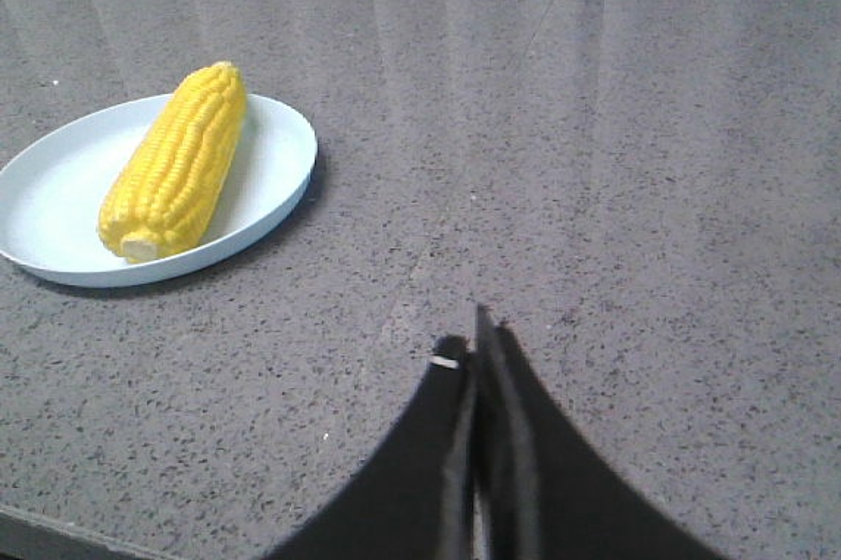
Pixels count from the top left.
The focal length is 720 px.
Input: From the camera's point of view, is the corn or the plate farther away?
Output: the plate
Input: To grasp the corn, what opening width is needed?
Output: 5.1 centimeters
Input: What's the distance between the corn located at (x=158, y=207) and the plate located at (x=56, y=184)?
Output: 12.9 centimeters
